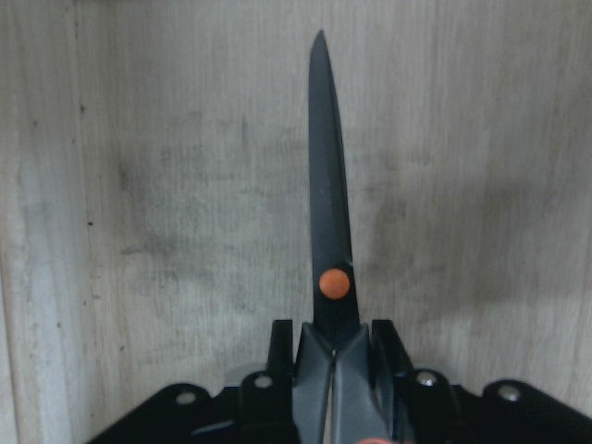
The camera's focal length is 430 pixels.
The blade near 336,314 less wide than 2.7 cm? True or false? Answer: True
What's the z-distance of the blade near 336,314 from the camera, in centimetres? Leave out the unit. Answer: 14.9
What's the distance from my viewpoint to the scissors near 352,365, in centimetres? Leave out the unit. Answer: 14.2
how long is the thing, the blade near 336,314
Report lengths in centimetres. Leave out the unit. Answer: 10.6
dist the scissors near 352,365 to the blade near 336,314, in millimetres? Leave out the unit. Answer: 17
